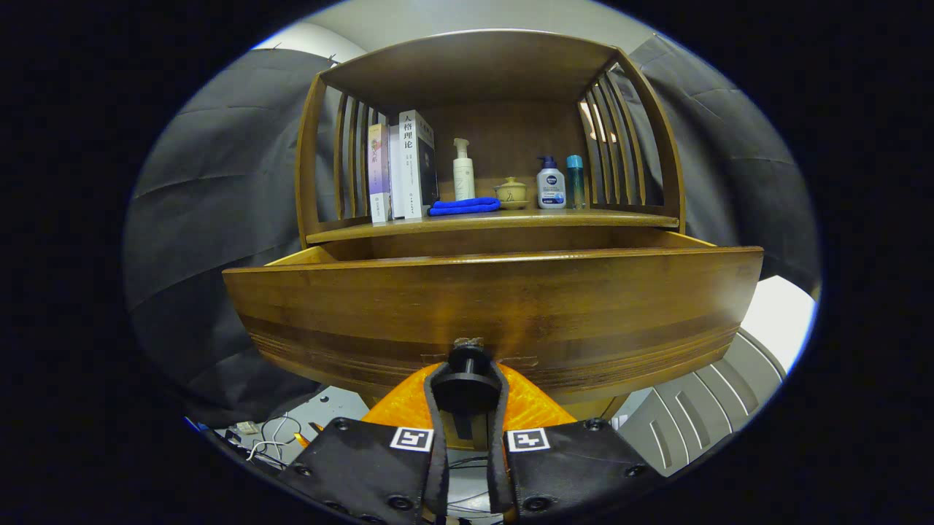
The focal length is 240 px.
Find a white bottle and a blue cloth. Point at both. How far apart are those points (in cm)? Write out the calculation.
White bottle: at (462, 162), depth ≈ 46.8 cm
Blue cloth: at (471, 205), depth ≈ 44.0 cm
Offset in the image plane ≈ 12.6 cm
Depth offset = 46.8 - 44.0 = 2.8 cm
Distance = √(offset in the image plane² + depth offset²) = √(12.6² + 2.8²) = 12.9 cm
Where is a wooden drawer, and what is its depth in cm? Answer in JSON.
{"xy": [601, 307], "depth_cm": 13.1}
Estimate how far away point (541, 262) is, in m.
0.125
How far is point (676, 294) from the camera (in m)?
0.122
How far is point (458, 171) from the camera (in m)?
0.474
